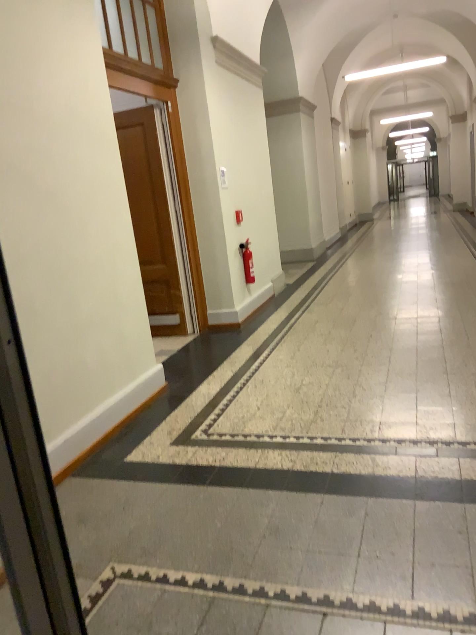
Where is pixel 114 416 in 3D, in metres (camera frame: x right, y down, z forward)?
(-0.80, 0.70, 3.46)

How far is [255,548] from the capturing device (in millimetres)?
2168

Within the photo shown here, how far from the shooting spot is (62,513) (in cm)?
259

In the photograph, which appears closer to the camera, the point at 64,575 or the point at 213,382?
the point at 64,575

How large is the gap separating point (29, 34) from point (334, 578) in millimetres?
3085

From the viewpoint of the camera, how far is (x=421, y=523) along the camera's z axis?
2.19 meters

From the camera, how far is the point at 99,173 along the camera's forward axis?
11.5ft

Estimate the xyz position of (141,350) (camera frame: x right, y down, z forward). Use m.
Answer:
(-0.71, 0.29, 3.91)

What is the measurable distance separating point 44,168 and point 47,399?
1.28 m

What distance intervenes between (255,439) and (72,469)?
3.50 feet

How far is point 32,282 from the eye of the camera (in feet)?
9.27

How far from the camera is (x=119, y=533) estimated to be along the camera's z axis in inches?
93.7

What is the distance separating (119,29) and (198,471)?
12.2ft

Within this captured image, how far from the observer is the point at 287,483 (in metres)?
2.64

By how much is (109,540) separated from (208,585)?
573mm

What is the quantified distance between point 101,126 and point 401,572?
3112mm

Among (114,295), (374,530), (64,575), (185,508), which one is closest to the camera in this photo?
(64,575)

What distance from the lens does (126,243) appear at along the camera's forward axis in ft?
12.4

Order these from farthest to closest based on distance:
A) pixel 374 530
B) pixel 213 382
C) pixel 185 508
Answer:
pixel 213 382
pixel 185 508
pixel 374 530

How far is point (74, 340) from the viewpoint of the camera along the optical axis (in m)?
3.13

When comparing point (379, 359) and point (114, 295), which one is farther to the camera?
point (379, 359)

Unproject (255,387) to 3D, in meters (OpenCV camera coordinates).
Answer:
(0.14, 0.58, 4.04)

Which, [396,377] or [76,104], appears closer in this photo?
[76,104]
